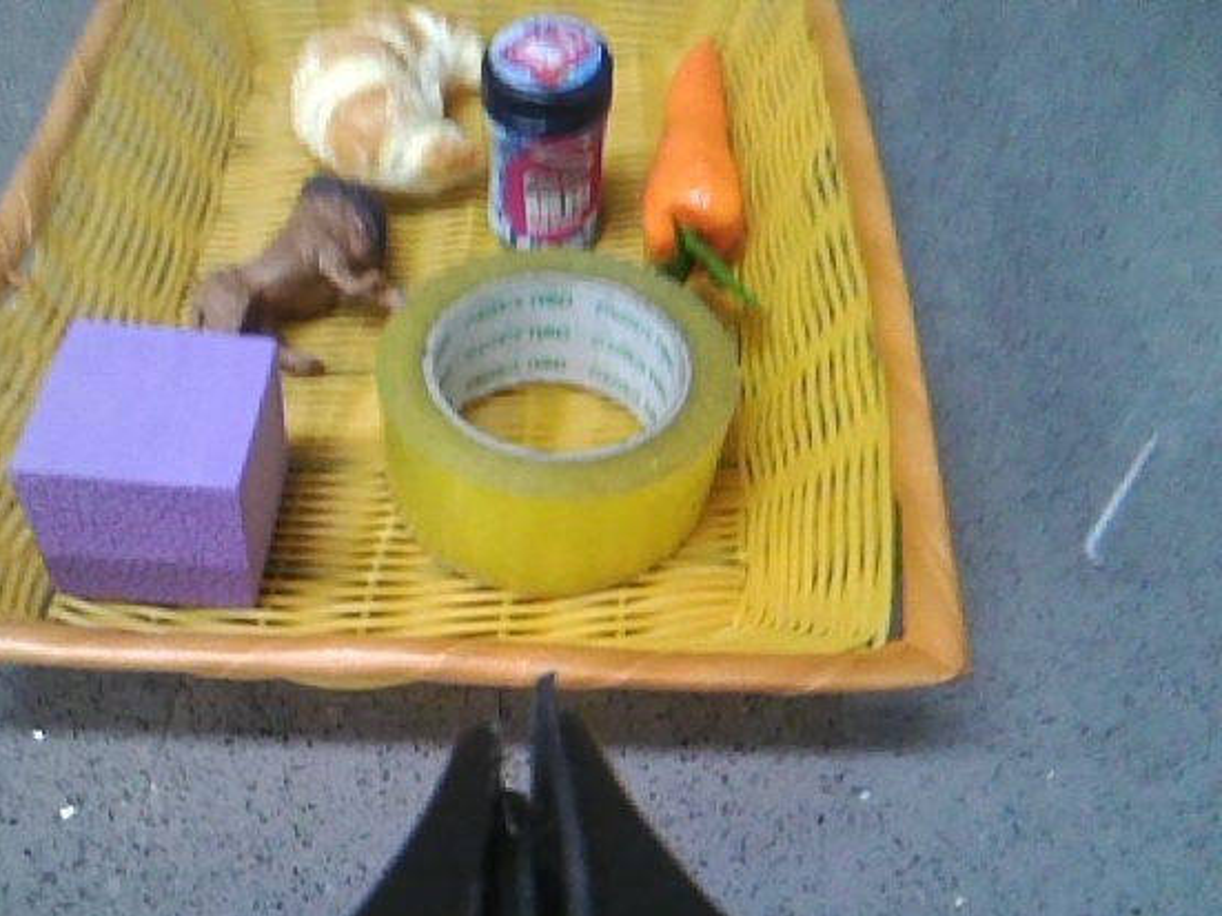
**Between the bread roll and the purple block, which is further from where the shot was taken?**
The bread roll.

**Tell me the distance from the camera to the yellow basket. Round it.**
Around 12 inches.

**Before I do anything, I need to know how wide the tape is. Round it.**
Around 4 inches.

